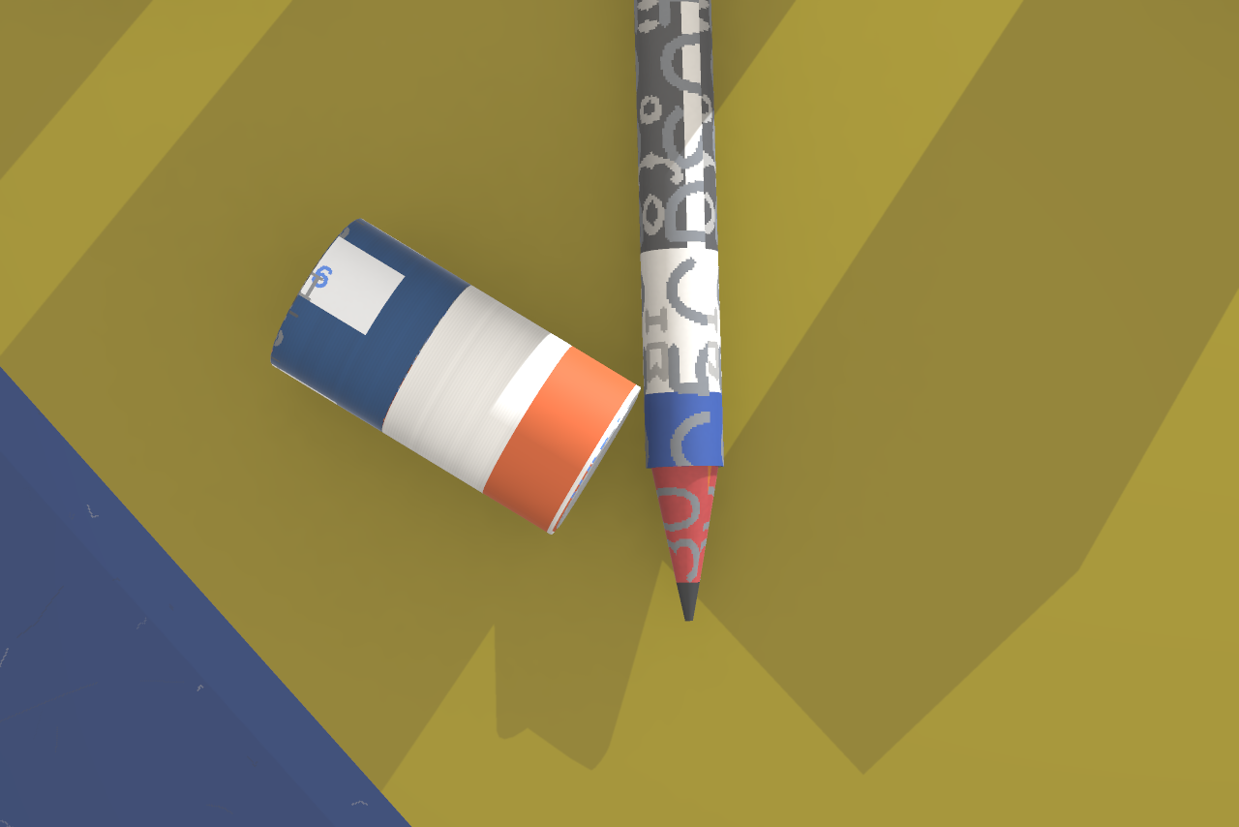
Pixel (918, 309) lies at roughly 35.5 cm from the camera.
The image puts pixel (373, 796) at a depth of 90.9 cm.
The battery at pixel (452, 374) appears at a camera distance of 32.8 cm.
Depth comparison of pixel (279, 684) and pixel (603, 778): the farther is pixel (279, 684).
The 3D distance between pixel (802, 504) and the battery at pixel (452, 374) comes to 6.2 cm.
Relative to the camera, pixel (1118, 574) sits at a depth of 35.2 cm.
Looking through the camera, pixel (780, 750) is about 35.1 cm away.
Pixel (802, 504) has a depth from the camera of 35.3 cm.
